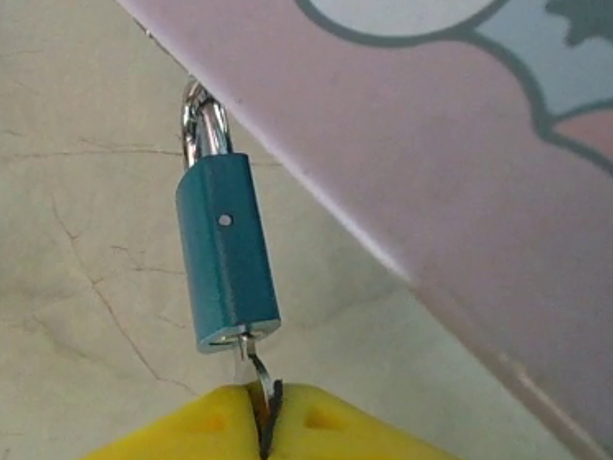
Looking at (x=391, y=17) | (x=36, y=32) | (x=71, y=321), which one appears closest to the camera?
(x=391, y=17)

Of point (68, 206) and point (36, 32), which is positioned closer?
point (68, 206)

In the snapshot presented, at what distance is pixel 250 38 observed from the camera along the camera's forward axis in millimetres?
54

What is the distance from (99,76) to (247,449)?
0.414ft

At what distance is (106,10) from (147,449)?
5.44 inches

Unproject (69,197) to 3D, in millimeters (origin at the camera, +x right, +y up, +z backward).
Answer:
(-62, 8, -165)

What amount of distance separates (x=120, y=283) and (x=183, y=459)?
0.085 m

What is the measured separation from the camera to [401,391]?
119mm

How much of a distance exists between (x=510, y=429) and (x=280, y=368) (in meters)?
0.043

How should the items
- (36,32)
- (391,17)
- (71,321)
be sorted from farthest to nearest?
1. (36,32)
2. (71,321)
3. (391,17)

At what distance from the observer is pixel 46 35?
0.183 metres

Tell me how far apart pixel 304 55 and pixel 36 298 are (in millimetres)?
134

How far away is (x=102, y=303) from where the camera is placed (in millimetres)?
152

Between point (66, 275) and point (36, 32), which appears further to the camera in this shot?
point (36, 32)

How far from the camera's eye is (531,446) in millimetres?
108

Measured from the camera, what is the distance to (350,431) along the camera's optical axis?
0.261ft

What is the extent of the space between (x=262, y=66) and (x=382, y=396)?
81 mm

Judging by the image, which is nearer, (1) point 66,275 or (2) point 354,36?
(2) point 354,36

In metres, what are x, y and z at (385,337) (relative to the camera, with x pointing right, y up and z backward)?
(0.014, -0.020, -0.122)

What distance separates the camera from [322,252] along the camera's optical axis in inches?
5.14

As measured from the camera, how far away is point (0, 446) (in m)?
0.157

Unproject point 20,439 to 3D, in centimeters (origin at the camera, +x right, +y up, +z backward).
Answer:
(-6.9, -5.1, -15.4)

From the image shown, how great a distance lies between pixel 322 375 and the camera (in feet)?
0.411
